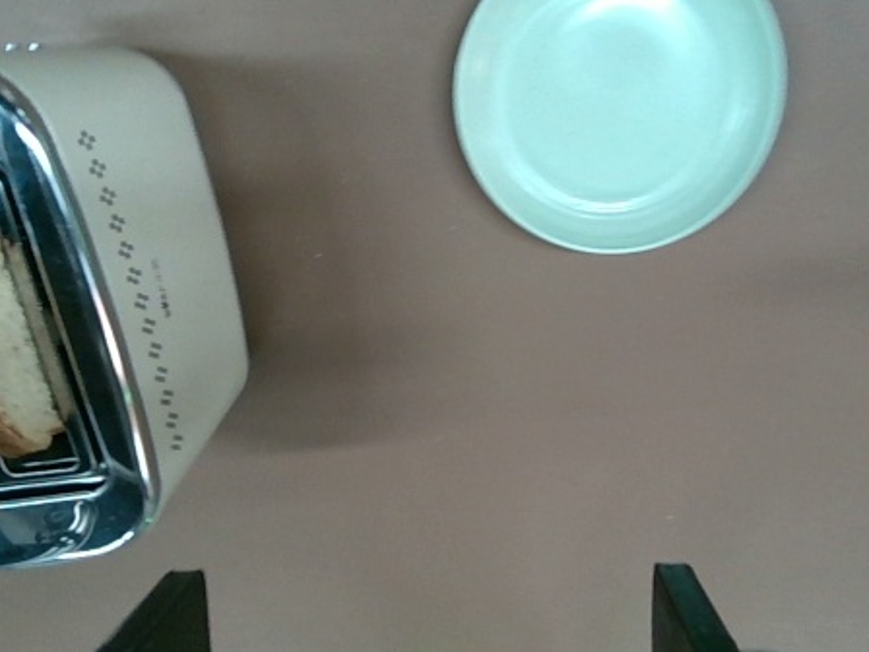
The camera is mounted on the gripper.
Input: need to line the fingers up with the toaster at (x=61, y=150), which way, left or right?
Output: Left.
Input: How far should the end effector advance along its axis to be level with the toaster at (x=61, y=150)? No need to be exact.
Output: 17 cm.
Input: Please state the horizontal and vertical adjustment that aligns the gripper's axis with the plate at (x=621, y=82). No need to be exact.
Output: 10 cm right, then 17 cm up.
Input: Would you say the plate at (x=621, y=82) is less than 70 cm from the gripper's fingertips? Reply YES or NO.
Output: YES.
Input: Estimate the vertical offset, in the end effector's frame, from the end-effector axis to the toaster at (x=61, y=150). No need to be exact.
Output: 11 cm up.
